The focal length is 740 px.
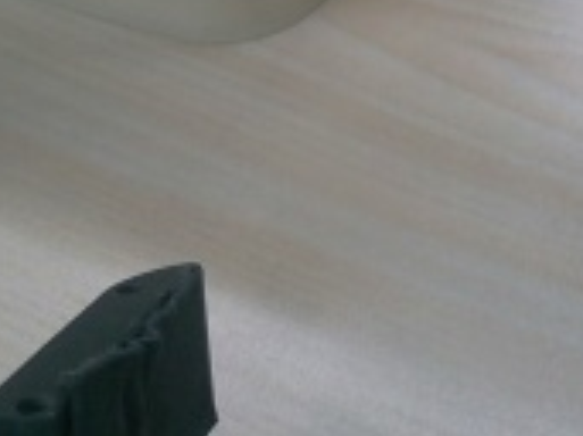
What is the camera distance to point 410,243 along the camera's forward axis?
140 mm

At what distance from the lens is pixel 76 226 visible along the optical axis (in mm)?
158

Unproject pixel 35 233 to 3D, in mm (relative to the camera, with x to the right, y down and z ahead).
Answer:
(-50, 3, 158)

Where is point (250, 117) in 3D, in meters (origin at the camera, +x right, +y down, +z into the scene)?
(-0.008, -0.022, 0.165)

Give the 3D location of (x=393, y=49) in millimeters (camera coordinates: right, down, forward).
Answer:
(24, -38, 169)

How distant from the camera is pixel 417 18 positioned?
0.17 meters

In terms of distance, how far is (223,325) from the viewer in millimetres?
138

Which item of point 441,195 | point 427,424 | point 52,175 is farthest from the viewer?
point 52,175

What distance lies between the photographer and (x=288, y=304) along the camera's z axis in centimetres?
13.8

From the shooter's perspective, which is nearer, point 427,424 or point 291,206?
point 427,424

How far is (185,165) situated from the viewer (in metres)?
0.16

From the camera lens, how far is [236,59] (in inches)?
6.93

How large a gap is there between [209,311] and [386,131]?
5.2cm

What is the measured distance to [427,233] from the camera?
0.14 meters

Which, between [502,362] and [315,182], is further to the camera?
[315,182]

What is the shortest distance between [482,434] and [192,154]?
8.4 centimetres

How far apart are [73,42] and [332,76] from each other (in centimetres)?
6.5

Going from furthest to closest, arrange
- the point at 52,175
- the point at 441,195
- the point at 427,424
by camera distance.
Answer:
1. the point at 52,175
2. the point at 441,195
3. the point at 427,424

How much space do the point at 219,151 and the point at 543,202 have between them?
68mm

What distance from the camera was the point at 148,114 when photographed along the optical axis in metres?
0.17

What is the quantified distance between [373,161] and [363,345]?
0.04m

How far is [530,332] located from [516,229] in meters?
0.02

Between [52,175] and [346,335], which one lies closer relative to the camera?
[346,335]
